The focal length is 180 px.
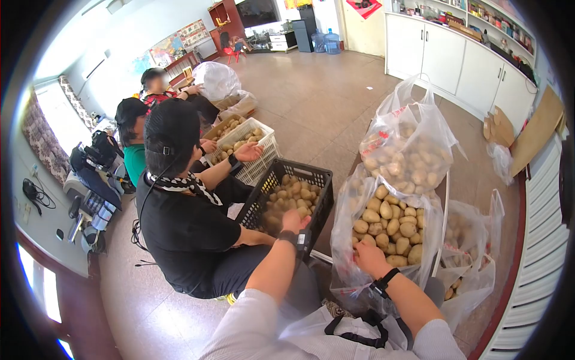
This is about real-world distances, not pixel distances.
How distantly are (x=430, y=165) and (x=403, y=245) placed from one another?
1.355 feet

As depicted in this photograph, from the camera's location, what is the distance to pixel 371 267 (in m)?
0.451

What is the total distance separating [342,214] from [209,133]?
1.505m

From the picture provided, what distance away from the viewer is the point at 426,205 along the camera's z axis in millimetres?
561

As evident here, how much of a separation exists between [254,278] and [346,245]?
1.050ft

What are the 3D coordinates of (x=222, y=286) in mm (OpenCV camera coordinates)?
(-288, 414, 617)

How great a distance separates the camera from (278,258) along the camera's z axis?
45.0 centimetres

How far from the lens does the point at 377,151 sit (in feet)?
2.713

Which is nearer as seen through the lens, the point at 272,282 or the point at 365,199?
the point at 272,282

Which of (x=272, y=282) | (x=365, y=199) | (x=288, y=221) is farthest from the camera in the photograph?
(x=365, y=199)

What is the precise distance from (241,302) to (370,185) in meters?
0.644

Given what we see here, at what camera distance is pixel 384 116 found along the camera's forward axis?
31.33 inches

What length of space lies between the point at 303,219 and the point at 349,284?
291 millimetres

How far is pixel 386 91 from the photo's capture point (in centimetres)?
202.3

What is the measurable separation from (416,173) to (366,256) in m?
0.437

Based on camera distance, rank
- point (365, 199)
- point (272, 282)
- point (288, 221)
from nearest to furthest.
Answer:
point (272, 282) < point (288, 221) < point (365, 199)

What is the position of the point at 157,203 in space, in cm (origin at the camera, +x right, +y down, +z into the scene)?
(-38.7, 5.8, 41.6)

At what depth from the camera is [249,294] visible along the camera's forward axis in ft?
1.161

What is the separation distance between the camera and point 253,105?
1901mm

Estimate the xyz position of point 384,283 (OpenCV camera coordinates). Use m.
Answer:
(0.248, 0.274, 0.404)

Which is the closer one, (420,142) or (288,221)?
(288,221)

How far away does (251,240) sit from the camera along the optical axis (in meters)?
0.667
